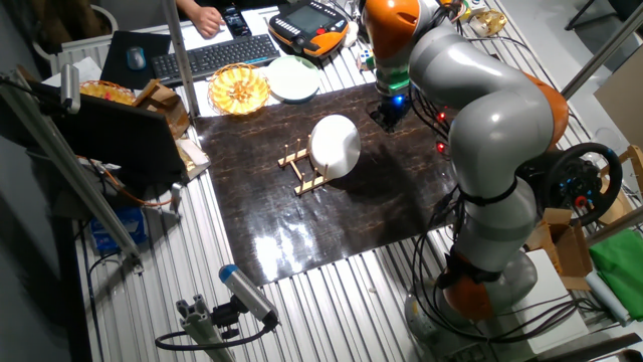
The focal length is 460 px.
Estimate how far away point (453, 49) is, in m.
0.87
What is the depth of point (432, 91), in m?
0.90
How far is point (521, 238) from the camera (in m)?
0.88
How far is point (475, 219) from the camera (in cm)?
89.0
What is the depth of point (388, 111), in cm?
126.4
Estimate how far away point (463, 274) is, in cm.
94.1
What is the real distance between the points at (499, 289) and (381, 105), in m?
0.56
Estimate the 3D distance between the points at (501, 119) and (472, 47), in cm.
20.2
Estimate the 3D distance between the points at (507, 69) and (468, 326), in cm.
54.0
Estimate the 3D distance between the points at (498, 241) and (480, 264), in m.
0.06
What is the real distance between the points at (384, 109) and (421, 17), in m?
0.29
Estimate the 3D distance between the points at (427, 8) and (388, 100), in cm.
26.0
